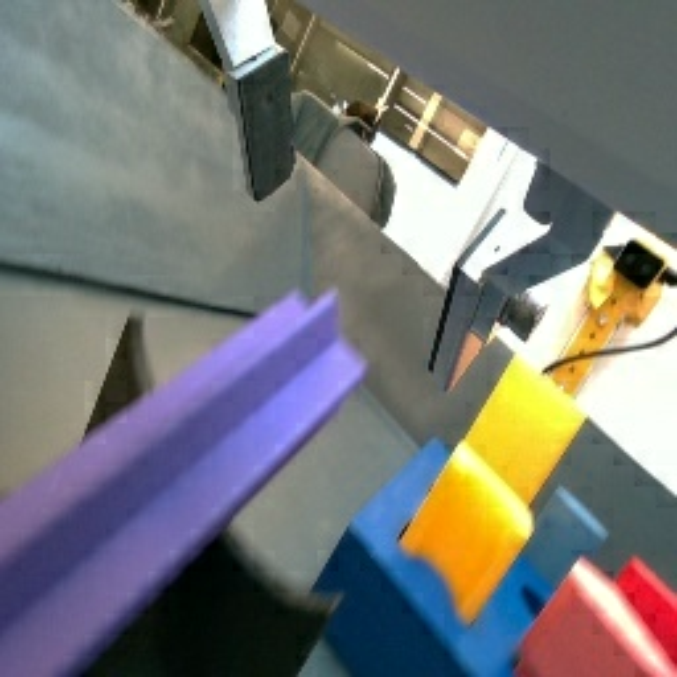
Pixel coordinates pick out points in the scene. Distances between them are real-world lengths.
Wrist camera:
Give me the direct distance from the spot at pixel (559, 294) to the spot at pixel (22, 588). Estimated: 64.6 cm.
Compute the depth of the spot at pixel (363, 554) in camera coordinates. It's about 21.4 cm away.
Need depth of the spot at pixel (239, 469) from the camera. Its depth is about 12.9 cm.
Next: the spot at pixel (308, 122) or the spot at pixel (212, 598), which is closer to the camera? The spot at pixel (212, 598), it seems.
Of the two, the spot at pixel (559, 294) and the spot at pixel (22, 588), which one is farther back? Probably the spot at pixel (559, 294).
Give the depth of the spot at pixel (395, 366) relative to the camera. 56.5 cm from the camera.
